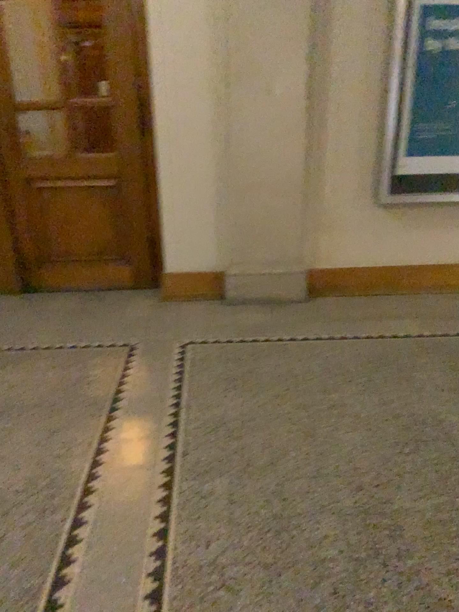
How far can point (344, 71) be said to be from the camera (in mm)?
3371

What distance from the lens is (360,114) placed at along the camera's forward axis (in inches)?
137

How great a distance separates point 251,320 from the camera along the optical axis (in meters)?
3.50

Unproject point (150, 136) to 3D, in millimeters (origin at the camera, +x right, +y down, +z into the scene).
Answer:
(-539, -1128, 3496)

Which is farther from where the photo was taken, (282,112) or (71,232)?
(71,232)

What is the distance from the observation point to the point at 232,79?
132 inches

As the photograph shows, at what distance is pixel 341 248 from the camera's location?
12.5 ft

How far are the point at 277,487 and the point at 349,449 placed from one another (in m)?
0.40

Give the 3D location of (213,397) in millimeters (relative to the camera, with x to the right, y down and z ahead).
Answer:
(-81, 505, 2613)

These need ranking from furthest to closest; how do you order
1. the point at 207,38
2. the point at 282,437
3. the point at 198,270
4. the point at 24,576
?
1. the point at 198,270
2. the point at 207,38
3. the point at 282,437
4. the point at 24,576

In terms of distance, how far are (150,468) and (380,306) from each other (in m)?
2.20

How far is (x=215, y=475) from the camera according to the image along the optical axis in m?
2.06

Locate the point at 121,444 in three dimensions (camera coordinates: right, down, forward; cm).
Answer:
(-48, 65, 225)

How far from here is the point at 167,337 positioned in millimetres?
3289

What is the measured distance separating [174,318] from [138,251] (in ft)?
2.27

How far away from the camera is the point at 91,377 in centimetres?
282

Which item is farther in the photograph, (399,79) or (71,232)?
(71,232)

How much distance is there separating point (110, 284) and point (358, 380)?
2.24 m

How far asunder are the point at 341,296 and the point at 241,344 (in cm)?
108

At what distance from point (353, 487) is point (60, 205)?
2.97m

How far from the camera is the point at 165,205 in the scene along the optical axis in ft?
12.6

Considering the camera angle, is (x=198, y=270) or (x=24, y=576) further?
(x=198, y=270)

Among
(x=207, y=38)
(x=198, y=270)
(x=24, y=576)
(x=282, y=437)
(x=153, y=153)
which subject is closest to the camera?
(x=24, y=576)
